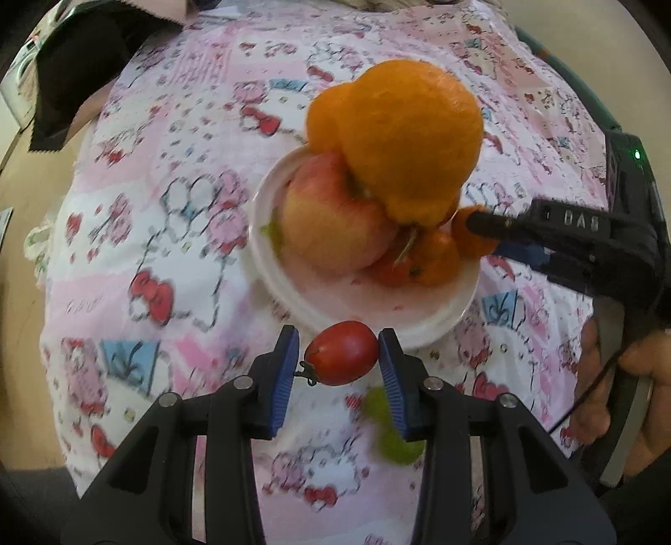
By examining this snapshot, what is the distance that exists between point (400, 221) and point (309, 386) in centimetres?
12.2

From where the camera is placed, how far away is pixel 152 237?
17.1cm

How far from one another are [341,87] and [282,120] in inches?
3.95

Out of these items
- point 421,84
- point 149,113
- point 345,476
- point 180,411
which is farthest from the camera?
point 149,113

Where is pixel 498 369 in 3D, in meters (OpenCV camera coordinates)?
(0.155, 0.097, 0.200)

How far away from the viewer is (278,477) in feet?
0.425

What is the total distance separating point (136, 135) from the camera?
0.631 feet

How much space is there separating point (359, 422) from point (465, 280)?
0.470 ft

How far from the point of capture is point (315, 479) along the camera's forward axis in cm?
13.4

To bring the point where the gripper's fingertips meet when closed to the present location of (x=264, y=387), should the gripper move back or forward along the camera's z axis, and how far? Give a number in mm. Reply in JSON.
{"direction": "back", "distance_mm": 53}

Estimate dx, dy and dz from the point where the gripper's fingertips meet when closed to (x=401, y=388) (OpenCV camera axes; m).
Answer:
(0.021, 0.005, -0.053)

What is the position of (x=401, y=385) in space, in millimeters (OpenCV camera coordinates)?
(21, 39, 78)

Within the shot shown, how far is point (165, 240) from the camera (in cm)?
17.5

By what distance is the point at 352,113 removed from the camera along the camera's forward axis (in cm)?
11.3

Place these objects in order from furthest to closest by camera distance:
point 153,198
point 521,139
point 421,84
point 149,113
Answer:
point 521,139 > point 149,113 > point 153,198 > point 421,84

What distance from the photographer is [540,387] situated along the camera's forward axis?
19.5cm

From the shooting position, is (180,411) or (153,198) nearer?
(180,411)

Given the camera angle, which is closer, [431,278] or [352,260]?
[352,260]

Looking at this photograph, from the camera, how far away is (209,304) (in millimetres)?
158

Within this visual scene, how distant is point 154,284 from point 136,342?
0.044m

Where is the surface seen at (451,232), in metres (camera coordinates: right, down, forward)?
(0.094, -0.030, 0.197)

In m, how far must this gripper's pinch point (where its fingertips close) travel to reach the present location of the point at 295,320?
0.055

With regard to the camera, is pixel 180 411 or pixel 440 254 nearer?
pixel 180 411

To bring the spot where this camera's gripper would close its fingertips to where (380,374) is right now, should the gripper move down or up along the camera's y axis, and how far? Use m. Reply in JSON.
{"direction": "down", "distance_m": 0.044}

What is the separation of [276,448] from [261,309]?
99 mm

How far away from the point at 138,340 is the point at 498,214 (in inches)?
10.37

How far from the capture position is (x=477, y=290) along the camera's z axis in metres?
0.225
